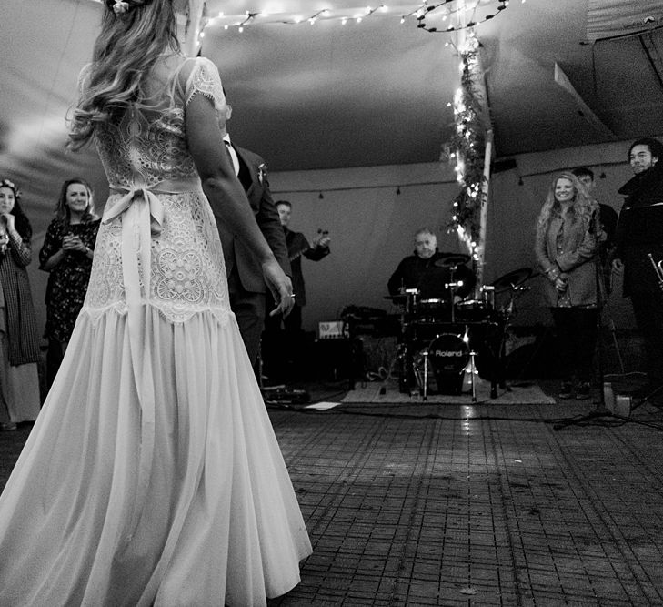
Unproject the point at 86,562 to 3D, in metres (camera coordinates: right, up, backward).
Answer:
(-0.55, -0.58, -1.62)

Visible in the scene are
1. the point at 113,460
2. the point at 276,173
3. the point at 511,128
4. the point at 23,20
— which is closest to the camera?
the point at 113,460

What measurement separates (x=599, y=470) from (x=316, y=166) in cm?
681

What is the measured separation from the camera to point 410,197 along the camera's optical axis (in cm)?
930

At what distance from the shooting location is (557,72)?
22.4 ft

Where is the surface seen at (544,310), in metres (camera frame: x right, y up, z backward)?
(2.52, -0.09, -8.54)

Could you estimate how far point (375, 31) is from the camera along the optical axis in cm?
680

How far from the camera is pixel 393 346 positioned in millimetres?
8602

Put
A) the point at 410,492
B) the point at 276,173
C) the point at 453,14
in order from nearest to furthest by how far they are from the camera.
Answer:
the point at 410,492, the point at 453,14, the point at 276,173

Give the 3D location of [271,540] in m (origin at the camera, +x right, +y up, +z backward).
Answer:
(-0.14, -0.57, -1.72)

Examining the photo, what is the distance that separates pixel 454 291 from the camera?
642cm

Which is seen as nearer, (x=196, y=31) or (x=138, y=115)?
(x=138, y=115)

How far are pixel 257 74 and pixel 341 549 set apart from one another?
5.88 meters

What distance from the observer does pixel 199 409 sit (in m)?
1.67

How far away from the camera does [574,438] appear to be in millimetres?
4074

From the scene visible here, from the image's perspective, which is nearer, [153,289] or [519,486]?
[153,289]

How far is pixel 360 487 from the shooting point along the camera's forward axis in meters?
3.02

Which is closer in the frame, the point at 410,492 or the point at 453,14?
the point at 410,492

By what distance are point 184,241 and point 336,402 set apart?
4.47 meters

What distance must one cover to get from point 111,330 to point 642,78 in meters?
5.90

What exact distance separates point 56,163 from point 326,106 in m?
2.92

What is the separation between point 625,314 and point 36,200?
520 cm

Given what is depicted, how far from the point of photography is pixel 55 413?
174 cm
